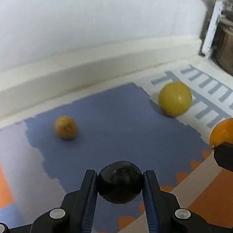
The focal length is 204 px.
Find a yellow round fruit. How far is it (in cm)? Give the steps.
Position in the image: (175, 99)
Opposite edges: (167, 83), (182, 114)
Size in pixels = √((182 − 167)² + (114 − 83)²) = 34 px
Actual size ≈ 4.8 cm
Distance from the camera = focal length × actual size ÷ size in pixels = 204 × 4.8 ÷ 34 = 28.8 cm
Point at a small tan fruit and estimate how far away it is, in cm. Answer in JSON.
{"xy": [65, 127], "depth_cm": 22.7}
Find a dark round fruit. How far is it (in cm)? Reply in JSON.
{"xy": [120, 185], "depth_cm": 10.8}
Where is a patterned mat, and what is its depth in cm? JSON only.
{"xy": [115, 124], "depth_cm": 26.7}
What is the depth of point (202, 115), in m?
0.304
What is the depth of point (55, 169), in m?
0.206
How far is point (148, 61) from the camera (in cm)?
39.1
